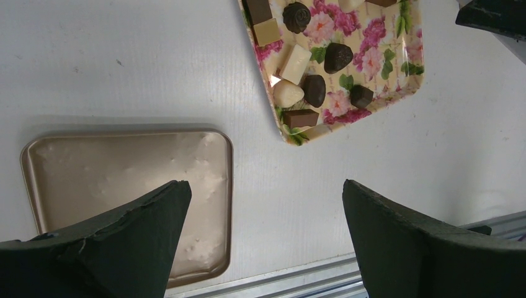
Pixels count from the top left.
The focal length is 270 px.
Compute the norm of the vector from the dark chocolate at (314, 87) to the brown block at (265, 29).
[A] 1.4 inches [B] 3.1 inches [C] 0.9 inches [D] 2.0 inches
B
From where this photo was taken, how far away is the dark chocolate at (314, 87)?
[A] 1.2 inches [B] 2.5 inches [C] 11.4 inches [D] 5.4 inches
C
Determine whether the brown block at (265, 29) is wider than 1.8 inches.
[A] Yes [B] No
B
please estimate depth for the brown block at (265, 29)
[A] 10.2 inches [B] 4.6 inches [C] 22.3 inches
A
